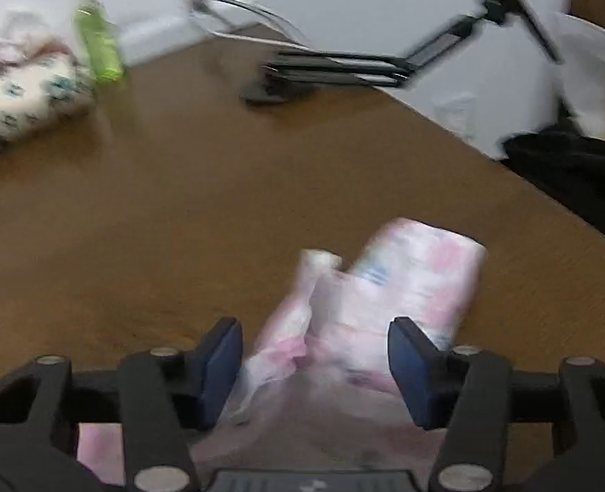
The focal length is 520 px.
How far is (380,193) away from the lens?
26.2cm

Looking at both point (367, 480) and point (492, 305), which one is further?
point (492, 305)

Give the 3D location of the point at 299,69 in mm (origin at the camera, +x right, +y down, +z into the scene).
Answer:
(-3, -133, 379)

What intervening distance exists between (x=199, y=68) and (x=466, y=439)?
479 millimetres

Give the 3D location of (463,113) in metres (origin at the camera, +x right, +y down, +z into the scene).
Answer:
(0.282, -0.230, 0.859)

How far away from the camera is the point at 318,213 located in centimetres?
25.8

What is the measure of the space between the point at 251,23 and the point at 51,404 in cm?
57.2

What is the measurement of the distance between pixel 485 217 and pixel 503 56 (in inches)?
28.32

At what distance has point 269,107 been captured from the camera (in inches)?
14.74

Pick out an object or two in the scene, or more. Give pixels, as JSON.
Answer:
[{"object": "garment", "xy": [387, 289]}]

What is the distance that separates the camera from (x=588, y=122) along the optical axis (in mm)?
494

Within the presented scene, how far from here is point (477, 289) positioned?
200 mm

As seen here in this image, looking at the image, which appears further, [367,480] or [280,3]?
[280,3]

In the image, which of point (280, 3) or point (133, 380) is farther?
point (280, 3)

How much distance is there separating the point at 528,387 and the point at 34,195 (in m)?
0.346

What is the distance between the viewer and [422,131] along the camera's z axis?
1.005 ft

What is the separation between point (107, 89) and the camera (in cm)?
49.3

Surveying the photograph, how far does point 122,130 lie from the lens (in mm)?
394
